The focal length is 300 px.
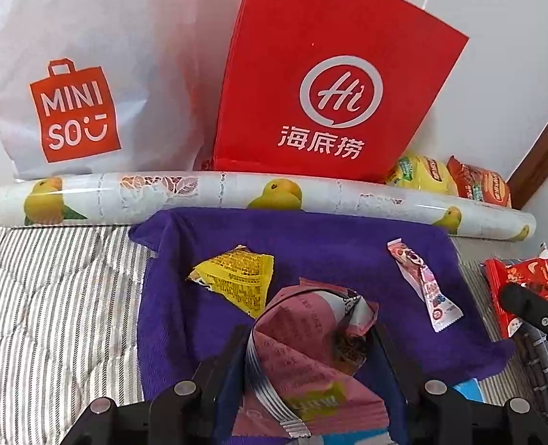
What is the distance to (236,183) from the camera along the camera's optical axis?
11.13 inches

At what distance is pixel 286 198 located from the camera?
0.29 m

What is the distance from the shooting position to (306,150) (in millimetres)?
325

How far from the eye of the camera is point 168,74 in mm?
228

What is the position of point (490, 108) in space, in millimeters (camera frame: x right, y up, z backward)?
(398, 234, -421)

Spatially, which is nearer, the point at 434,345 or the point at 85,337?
the point at 85,337

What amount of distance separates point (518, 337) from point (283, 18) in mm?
482

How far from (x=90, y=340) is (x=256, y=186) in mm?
212

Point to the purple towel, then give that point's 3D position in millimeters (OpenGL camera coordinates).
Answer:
(314, 230), at (44, -8, -318)

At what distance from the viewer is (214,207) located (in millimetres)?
286

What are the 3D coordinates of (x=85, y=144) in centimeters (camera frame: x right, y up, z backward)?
(-18.1, 7.9, -23.3)

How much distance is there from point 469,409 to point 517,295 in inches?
4.98

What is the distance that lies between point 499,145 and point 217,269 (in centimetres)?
62.5

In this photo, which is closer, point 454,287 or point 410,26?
point 410,26

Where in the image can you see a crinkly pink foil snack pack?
(314, 354)

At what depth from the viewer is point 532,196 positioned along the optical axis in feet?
1.73

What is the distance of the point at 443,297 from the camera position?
0.29 meters

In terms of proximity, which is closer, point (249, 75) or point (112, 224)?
point (249, 75)

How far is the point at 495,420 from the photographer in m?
0.05
